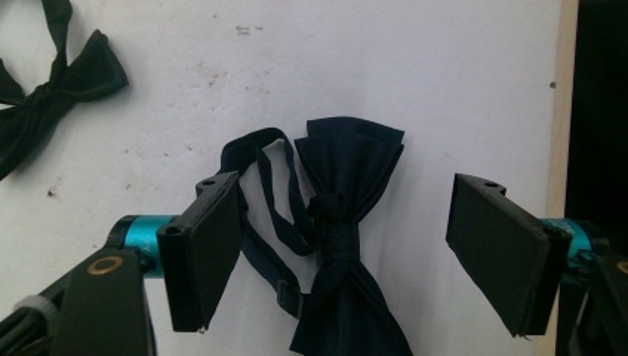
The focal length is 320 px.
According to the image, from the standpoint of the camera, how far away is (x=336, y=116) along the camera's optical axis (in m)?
0.166

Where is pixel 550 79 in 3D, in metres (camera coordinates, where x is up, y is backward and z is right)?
(0.047, -0.153, 0.113)

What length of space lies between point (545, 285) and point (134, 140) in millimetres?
196

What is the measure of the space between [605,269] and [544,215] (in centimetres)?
9.0

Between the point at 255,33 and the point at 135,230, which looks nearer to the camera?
the point at 135,230

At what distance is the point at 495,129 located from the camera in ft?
0.501

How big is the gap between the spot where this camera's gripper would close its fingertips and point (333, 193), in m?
0.029

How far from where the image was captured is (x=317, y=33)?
0.176m

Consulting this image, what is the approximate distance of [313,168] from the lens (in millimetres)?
151

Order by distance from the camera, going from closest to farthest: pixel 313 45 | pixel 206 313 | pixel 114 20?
pixel 206 313 → pixel 313 45 → pixel 114 20

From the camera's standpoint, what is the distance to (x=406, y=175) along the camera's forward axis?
0.156 m

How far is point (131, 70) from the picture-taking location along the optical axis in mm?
191

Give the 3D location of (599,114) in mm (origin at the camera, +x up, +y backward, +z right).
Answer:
(29, -149, 133)

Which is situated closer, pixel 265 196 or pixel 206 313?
pixel 206 313

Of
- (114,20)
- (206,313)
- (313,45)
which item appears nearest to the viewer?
(206,313)

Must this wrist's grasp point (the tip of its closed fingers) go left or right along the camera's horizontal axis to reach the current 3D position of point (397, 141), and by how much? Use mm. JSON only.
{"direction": "right", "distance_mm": 30}

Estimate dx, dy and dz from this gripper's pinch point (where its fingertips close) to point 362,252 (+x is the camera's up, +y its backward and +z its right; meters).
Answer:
(-0.028, -0.040, 0.013)

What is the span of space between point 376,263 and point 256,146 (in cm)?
8.1

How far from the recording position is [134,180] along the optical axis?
0.179 meters

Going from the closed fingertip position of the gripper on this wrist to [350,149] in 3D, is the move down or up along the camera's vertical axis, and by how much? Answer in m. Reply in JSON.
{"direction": "up", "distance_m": 0.021}

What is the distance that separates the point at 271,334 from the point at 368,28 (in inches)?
6.43

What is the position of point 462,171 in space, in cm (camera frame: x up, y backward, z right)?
(0.3, -15.2, 7.0)

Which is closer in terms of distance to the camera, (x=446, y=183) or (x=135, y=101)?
(x=446, y=183)

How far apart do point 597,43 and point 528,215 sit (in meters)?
0.136

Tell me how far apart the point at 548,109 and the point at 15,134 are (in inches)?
11.06

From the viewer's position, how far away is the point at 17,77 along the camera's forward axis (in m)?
0.203

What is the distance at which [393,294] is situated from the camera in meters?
0.148
